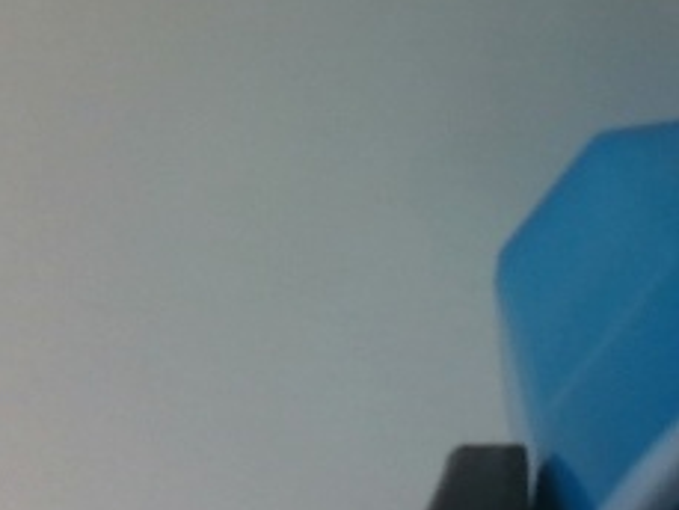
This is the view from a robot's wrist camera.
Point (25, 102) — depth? Approximately 8 inches.
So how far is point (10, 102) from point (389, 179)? ~2 inches
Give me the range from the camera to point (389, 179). The depth is 8 inches.
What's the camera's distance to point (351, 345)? That's 8 inches.
